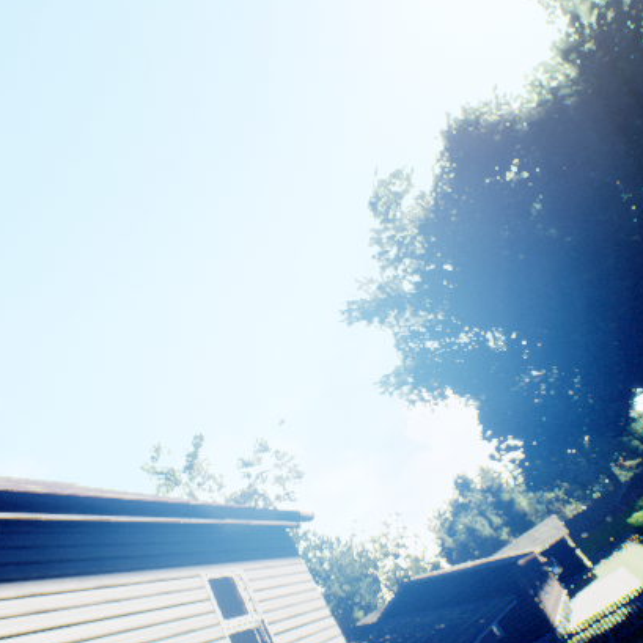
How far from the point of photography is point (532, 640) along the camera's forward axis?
2482 centimetres

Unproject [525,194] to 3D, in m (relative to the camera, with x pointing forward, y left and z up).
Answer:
(28.88, -11.09, 6.82)

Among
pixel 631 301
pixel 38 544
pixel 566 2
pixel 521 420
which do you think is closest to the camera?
pixel 38 544

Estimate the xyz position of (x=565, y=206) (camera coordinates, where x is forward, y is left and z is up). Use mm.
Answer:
(28802, -13172, 6099)

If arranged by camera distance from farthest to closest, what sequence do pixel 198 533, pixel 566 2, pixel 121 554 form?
1. pixel 566 2
2. pixel 198 533
3. pixel 121 554

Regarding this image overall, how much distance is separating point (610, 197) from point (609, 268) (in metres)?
4.29

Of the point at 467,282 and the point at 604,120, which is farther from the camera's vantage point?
the point at 467,282

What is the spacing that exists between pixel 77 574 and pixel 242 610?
5.10 meters

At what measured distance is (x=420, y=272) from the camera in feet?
110

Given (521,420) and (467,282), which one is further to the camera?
(521,420)

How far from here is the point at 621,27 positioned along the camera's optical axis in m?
23.0

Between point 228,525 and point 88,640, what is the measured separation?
335cm

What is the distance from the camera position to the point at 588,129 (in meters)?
26.1

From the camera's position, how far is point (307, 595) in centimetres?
839

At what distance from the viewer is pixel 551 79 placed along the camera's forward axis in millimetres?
26174

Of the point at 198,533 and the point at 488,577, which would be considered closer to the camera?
the point at 198,533

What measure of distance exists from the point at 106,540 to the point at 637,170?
3075 cm

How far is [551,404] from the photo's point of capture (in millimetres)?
29880

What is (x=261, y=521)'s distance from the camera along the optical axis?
8.58m

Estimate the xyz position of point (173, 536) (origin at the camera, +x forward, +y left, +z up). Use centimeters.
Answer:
(664, 206, -300)

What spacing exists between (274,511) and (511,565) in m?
25.7

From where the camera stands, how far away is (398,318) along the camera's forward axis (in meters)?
38.1

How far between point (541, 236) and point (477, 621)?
2087 centimetres
